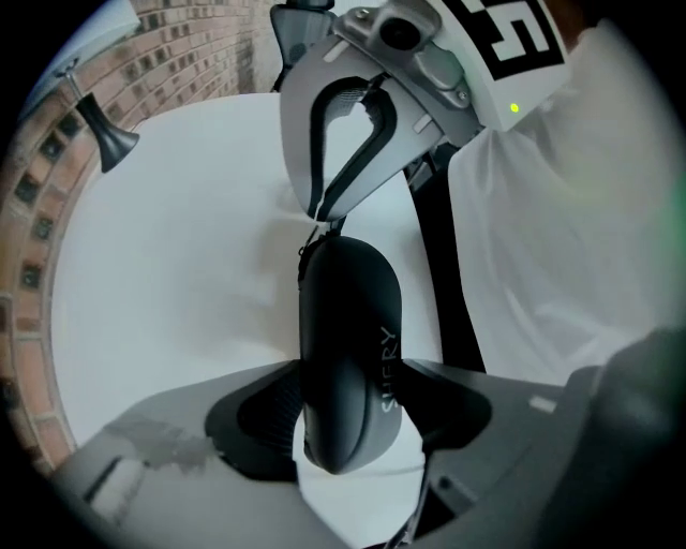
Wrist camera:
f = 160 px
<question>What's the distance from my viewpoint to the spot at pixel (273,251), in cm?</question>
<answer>12.6</answer>
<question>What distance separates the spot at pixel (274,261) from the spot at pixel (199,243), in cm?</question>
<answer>6.9</answer>
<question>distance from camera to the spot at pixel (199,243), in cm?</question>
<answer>10.7</answer>
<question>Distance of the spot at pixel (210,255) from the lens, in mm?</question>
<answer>109</answer>
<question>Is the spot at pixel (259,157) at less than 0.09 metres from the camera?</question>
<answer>no</answer>
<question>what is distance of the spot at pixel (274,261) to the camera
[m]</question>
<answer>0.124</answer>
